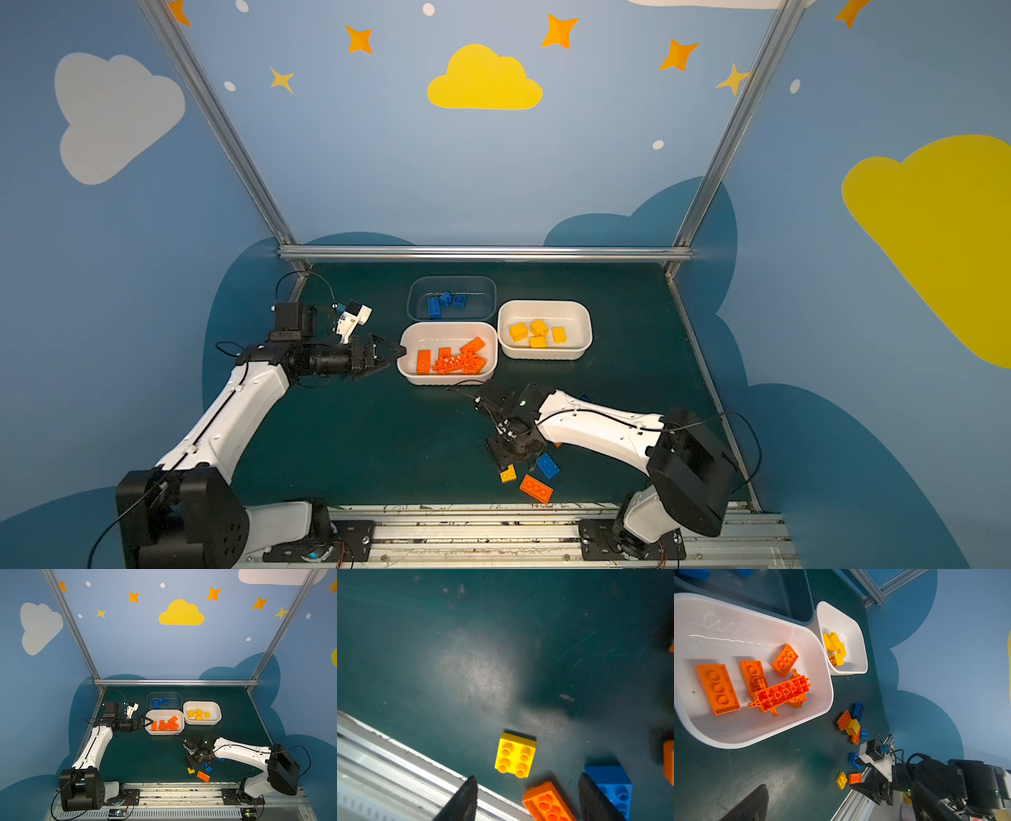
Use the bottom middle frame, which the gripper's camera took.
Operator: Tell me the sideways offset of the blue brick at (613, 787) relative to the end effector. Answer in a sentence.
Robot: Measured sideways from the fingers, the position of the blue brick at (613, 787) is 7.1 centimeters right.
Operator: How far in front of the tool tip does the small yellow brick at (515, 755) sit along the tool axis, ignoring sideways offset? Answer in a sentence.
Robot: The along-axis distance from the fingertips to the small yellow brick at (515, 755) works out to 3.8 centimeters.
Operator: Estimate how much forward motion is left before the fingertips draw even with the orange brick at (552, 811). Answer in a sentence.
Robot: The orange brick at (552, 811) lies ahead of the gripper tips, along the gripper axis, by 2.3 centimeters.
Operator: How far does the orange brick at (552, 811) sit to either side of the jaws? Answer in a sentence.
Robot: The side offset from the fingertips to the orange brick at (552, 811) works out to 2.8 centimeters right.
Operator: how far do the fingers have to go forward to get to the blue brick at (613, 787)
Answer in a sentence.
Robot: Ignoring sideways offset, the blue brick at (613, 787) is ahead of the fingertips along the gripper's axis by 1.5 centimeters.
